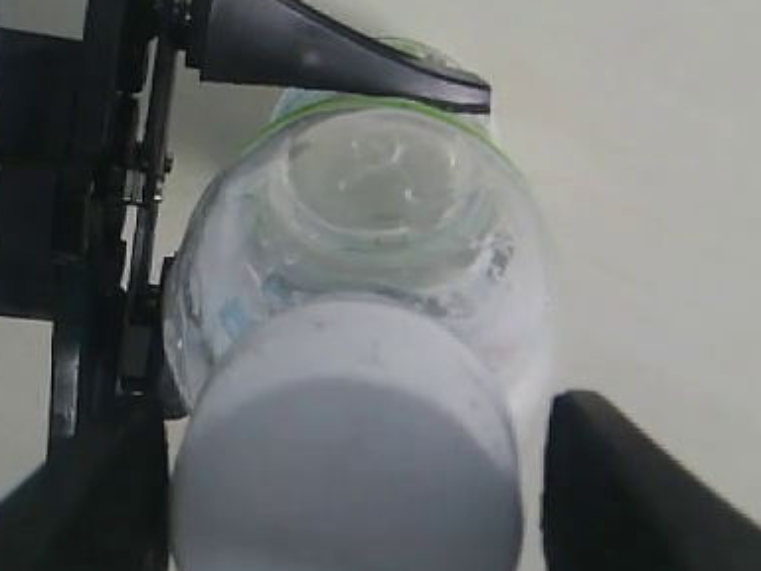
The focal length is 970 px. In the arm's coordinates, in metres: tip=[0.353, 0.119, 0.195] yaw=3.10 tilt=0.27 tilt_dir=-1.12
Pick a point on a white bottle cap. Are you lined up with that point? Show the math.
White bottle cap: at (348, 500)
Spot straight below the gripper: (362, 467)
Offset right in the image ≈ 0.000 m
Offset up in the image ≈ 0.002 m
Image right, in the arm's axes = (cos(yaw), sin(yaw)) = (cos(3.10), sin(3.10)) = (-0.999, 0.042)
Image up, in the arm's axes = (-sin(yaw), cos(yaw)) = (-0.042, -0.999)
Move = offset right × image right + offset up × image up = 0.000 × (-0.999, 0.042) + 0.002 × (-0.042, -0.999) = (0.000, -0.002) m
Goal = tip + move = (0.353, 0.119) + (0.000, -0.002) = (0.353, 0.117) m
Length of the move = √(0.000² + (-0.002)²) = 0.002 m
Lined up (within 0.02 m)? 0.002 < 0.02, so yes
